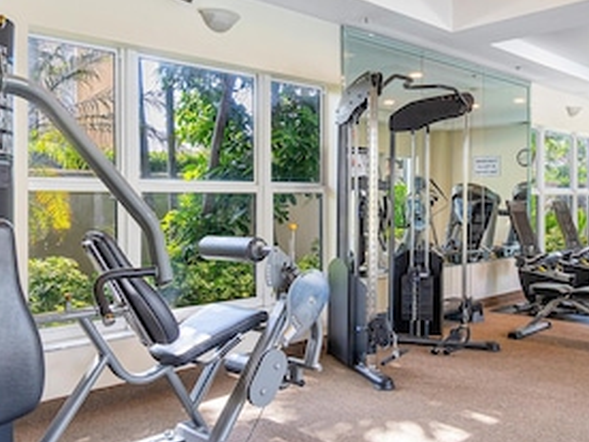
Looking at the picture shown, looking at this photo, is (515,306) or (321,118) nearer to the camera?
(321,118)

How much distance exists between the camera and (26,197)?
3.53 meters

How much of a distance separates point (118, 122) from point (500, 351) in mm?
3198

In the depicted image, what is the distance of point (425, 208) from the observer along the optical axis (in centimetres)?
515

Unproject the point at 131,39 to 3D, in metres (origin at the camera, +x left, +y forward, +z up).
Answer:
(0.94, 3.80, 1.08)

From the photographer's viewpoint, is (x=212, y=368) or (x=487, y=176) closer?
(x=212, y=368)

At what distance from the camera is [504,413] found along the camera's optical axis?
10.7 feet

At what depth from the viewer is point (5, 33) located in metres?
2.37

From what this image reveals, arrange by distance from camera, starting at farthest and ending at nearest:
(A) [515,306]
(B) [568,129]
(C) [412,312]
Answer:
(B) [568,129] → (A) [515,306] → (C) [412,312]

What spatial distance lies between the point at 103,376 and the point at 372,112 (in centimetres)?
229

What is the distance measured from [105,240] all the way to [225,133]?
1.93m

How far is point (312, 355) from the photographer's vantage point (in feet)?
10.2

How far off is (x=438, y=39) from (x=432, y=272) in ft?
6.83

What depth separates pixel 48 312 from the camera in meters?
3.71

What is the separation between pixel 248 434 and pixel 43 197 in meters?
1.75

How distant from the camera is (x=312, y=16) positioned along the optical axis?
4.68 metres

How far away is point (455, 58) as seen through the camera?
5870 mm

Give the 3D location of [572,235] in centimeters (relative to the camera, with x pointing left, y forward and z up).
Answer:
(-326, 672, -18)

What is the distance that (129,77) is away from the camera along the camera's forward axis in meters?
3.94

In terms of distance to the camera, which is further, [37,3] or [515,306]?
[515,306]

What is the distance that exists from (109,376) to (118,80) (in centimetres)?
178

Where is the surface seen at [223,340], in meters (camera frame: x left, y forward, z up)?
(0.29, 2.76, -0.52)

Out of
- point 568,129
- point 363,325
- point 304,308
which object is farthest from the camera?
point 568,129
